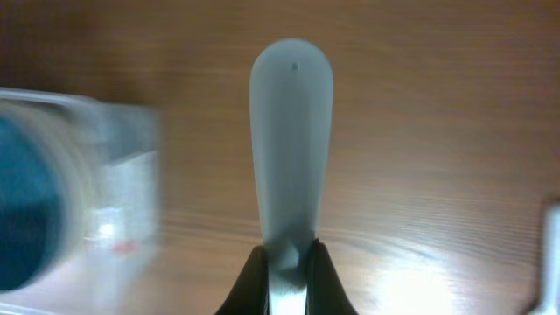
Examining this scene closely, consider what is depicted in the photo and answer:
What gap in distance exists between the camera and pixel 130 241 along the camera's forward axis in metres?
0.321

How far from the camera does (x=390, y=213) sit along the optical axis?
10.90 inches

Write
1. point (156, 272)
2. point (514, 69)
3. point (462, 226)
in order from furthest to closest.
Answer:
point (156, 272) > point (462, 226) > point (514, 69)

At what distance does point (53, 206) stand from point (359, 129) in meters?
0.268

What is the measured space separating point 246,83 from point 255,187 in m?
0.103

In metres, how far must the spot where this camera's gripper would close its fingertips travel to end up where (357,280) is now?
0.239

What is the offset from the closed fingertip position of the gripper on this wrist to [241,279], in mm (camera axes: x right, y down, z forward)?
(-9, -4, -23)

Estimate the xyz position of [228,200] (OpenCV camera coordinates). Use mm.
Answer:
(-51, 46, 296)

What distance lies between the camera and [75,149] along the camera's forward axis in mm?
240

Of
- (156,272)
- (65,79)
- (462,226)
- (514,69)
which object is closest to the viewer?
(514,69)

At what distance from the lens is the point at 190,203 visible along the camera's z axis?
11.91 inches

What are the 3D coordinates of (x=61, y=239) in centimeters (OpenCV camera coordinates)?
(-17.9, 6.9, 23.3)

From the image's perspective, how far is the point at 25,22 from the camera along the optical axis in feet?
0.932

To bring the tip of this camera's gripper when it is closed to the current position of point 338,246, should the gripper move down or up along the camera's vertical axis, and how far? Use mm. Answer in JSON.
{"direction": "down", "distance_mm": 57}

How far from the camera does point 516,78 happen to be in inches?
9.42

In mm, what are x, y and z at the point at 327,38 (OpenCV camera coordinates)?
(45, -105, 252)

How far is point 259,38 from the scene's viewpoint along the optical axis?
259 mm

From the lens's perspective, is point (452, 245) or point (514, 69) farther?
point (452, 245)

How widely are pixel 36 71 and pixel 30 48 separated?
23mm

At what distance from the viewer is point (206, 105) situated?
0.913 feet

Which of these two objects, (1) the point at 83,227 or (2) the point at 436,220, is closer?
(1) the point at 83,227

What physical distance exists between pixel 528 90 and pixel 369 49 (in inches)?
5.47

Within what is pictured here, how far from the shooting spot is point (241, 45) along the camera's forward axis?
262 mm

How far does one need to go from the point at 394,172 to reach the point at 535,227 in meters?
0.140

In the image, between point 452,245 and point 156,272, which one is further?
point 156,272

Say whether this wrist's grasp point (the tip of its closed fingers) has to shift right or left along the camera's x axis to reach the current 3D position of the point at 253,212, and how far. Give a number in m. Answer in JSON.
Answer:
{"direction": "left", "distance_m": 0.025}

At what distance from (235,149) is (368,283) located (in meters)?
0.197
